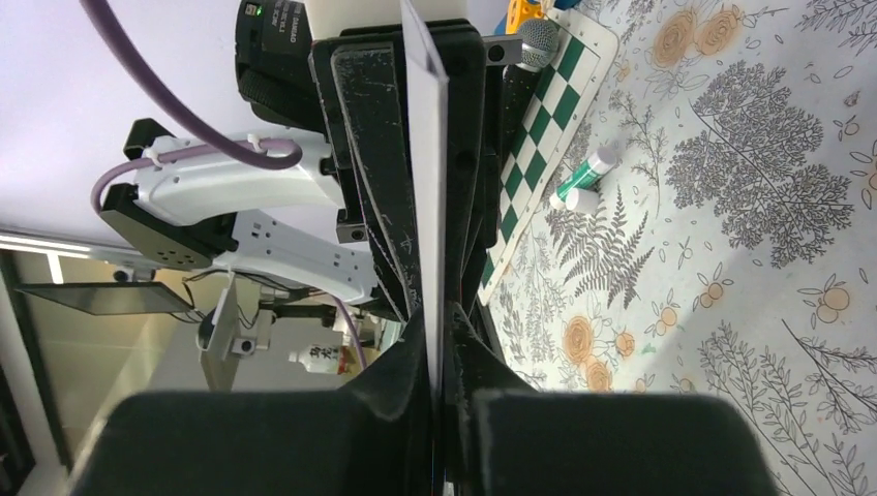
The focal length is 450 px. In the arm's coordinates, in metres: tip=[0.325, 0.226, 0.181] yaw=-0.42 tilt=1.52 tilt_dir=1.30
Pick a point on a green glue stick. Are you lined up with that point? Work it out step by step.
Green glue stick: at (601, 162)
Spot straight below the gripper: (815, 359)
Offset right in the image: about -0.081 m
Offset up in the image: about 0.182 m
Image right, in the arm's axes = (cos(yaw), sin(yaw)) = (cos(-0.42), sin(-0.42)) = (0.913, -0.408)
Image up, in the arm's axes = (-sin(yaw), cos(yaw)) = (0.408, 0.913)
Move = offset right * image right + offset up * image up = -0.081 * (0.913, -0.408) + 0.182 * (0.408, 0.913) = (0.000, 0.199) m
Goal = tip + move = (0.325, 0.226) + (0.000, 0.199) = (0.325, 0.425) m
Distance to move = sqrt(0.000^2 + 0.199^2) = 0.199 m
Lined up (within 0.02 m)? 0.199 >= 0.02, so no
